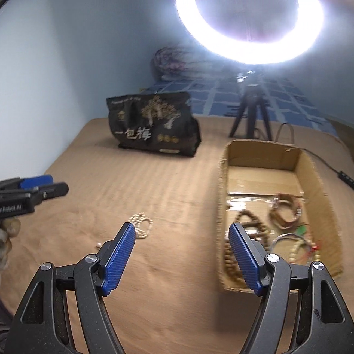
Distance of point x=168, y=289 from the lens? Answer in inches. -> Estimated at 7.6 inches.
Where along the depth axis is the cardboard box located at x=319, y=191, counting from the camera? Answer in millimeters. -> That's 203 millimeters.
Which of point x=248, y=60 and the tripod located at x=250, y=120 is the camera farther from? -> That's the tripod located at x=250, y=120.
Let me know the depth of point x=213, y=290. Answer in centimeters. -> The camera is 18.3 centimeters from point x=213, y=290.
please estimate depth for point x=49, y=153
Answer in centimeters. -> It's about 46.7 centimeters away.
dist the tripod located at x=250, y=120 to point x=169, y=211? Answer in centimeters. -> ~23.6 centimeters
